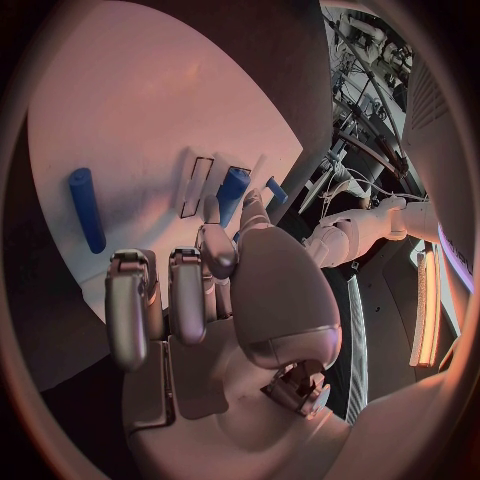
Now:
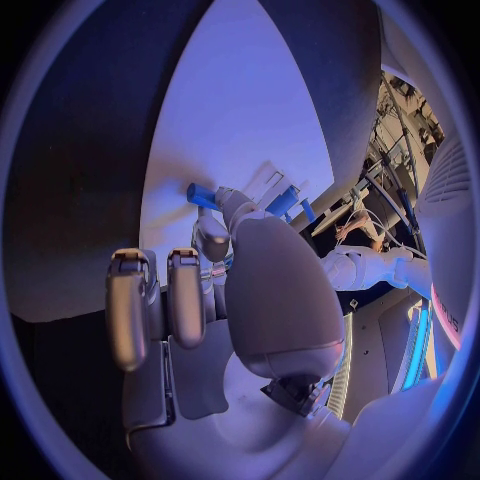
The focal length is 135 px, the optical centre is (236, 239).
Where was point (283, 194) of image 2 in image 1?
[224, 181]
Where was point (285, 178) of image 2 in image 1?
[220, 162]
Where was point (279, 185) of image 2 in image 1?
[214, 172]
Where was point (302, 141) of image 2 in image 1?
[230, 106]
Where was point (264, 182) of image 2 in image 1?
[190, 177]
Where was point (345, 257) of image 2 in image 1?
[333, 228]
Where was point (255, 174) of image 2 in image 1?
[178, 172]
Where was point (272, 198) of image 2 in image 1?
[215, 190]
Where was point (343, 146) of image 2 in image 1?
[299, 101]
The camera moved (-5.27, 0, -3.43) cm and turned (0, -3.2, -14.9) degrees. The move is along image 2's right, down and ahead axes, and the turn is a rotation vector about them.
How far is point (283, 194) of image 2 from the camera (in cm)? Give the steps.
Same point in image 1: (224, 181)
Lens distortion: too large to triangulate
Estimated depth ≈ 16.7 cm
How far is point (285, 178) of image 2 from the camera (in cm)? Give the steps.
Same point in image 1: (220, 162)
Lens distortion: too large to triangulate
Estimated depth ≈ 15.0 cm
